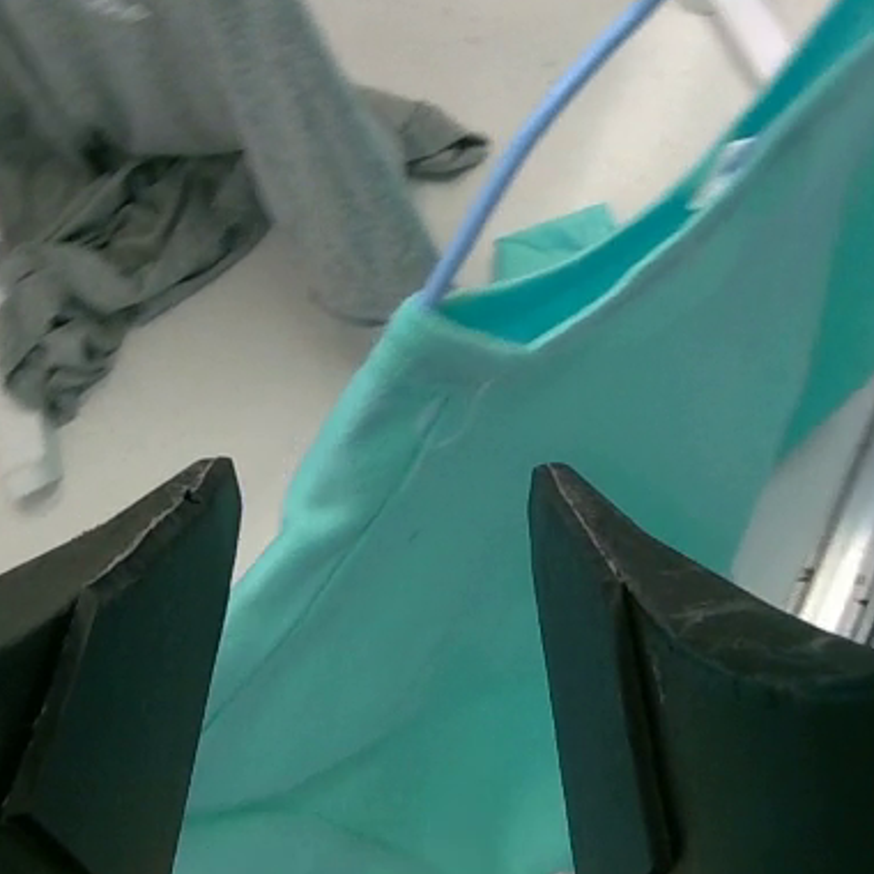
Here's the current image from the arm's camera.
Lining my fingers up with the cloth at pixel x=615, y=394 takes a sideways move of 2.1in to the right.
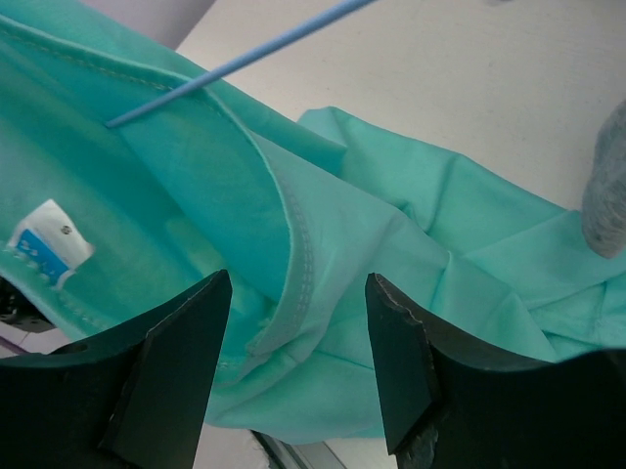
Lining my fingers up with the grey garment at pixel x=607, y=186 takes a sideways move of 6.1in to the right.
